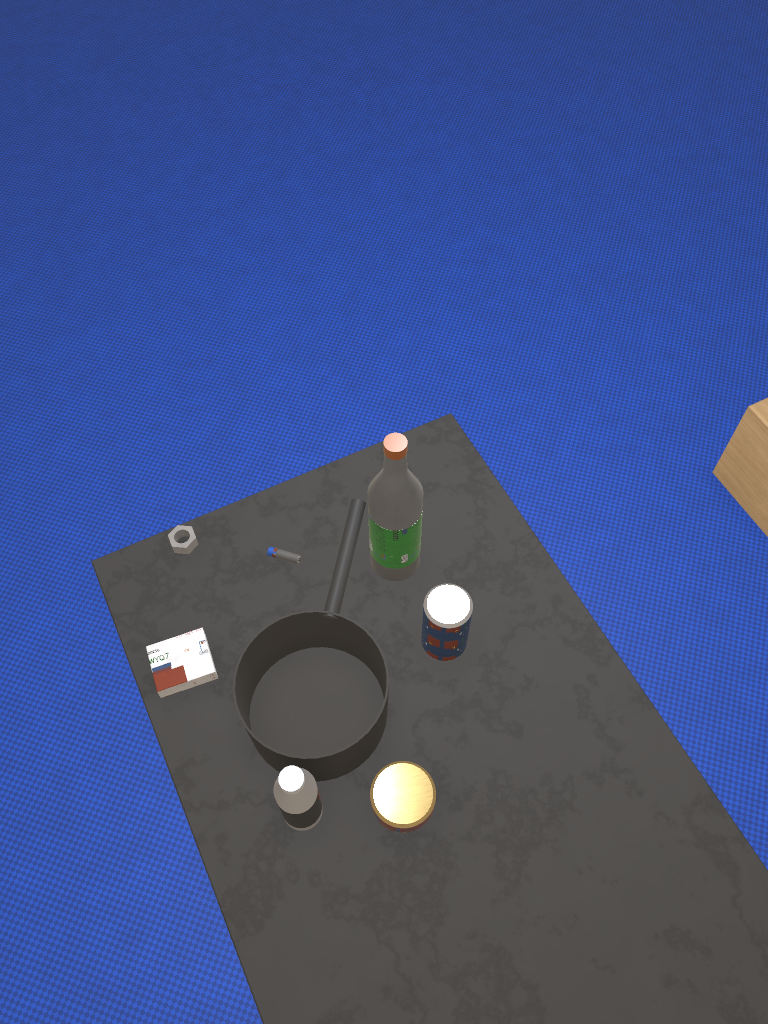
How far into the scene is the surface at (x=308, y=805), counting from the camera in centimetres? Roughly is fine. 105 cm.
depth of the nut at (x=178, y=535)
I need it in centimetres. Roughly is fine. 136 cm.
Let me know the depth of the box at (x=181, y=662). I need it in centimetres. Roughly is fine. 123 cm.
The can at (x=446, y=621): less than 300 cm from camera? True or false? True.
